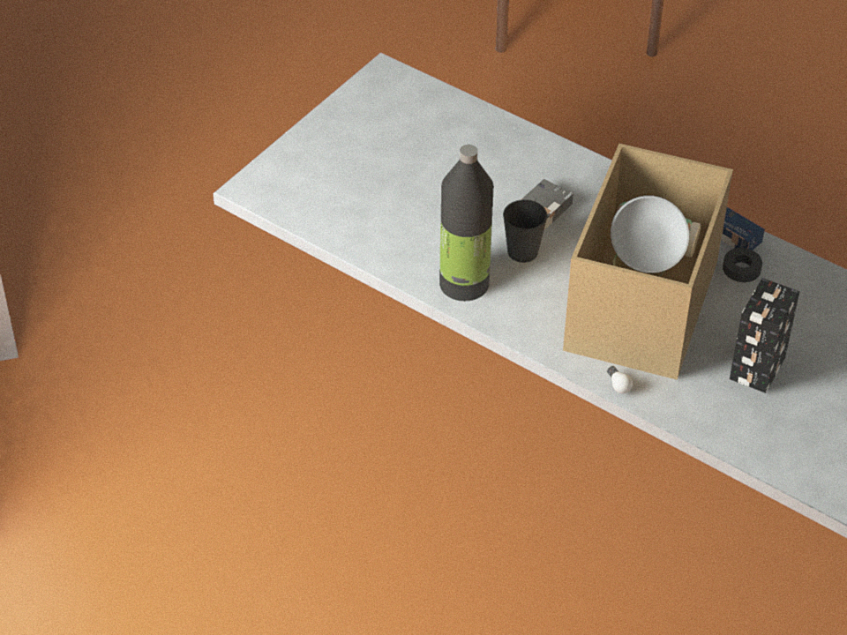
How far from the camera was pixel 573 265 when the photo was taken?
120.46 inches

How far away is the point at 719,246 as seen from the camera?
10.916ft

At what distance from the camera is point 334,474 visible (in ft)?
12.500

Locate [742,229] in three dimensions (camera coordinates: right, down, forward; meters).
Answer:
(0.570, -0.157, 3.371)

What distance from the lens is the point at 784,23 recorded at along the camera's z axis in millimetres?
4846

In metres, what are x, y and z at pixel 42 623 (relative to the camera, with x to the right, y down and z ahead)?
(-0.718, 0.577, 3.558)

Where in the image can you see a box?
(764, 335)

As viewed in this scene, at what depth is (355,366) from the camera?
13.170ft

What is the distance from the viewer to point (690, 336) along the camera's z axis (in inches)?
126.21

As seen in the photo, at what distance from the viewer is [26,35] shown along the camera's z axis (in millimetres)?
4785

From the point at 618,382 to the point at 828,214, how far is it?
4.640 feet

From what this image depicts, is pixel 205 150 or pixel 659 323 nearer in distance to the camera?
pixel 659 323

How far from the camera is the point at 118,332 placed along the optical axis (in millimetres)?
4078

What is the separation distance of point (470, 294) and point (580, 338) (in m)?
0.224

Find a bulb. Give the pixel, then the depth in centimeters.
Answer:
(619, 380), 312.4 centimeters

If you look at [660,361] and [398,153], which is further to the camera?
[398,153]

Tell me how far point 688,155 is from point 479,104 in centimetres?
98.3

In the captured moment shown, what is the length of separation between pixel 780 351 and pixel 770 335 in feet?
0.273

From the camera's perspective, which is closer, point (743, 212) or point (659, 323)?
point (659, 323)
